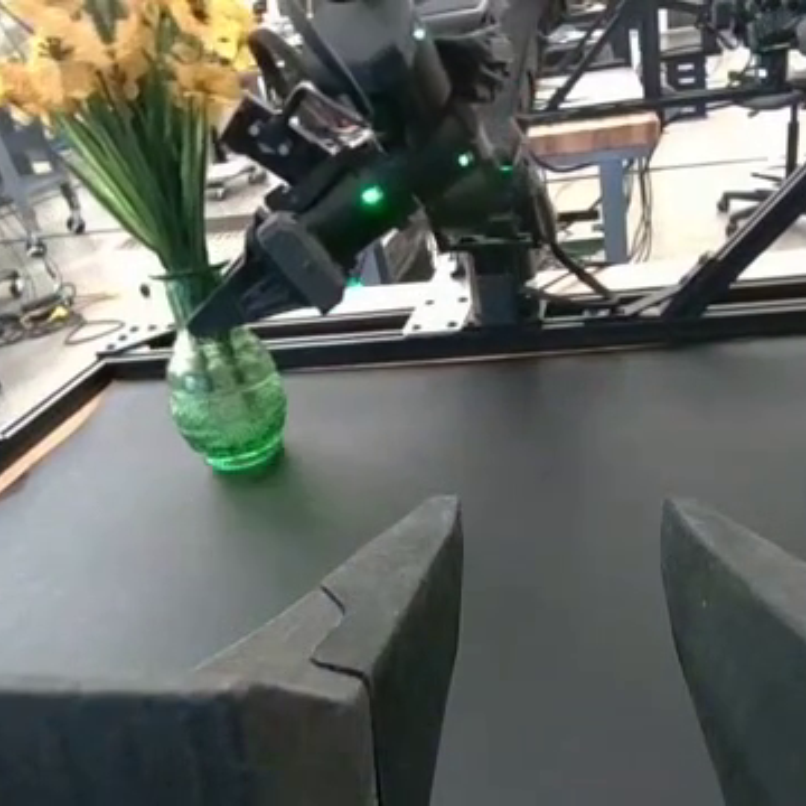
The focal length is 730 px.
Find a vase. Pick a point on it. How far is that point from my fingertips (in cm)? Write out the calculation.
Where the fingertips would meet: at (571, 536), depth ≈ 11.0 cm
Vase: at (222, 379), depth ≈ 43.8 cm
Forward = object depth - fingertip depth = 43.8 - 11.0 = 32.8 cm
Right of the fingertips ≈ -18.0 cm
Down from the fingertips ≈ -3.7 cm
Straight-line distance = √(forward² + right² + down²) = √(32.8² + (-18.0)² + (-3.7)²) = 37.6 cm
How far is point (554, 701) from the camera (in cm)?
29.2
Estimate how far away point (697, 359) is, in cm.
52.3
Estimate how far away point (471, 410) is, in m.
0.51
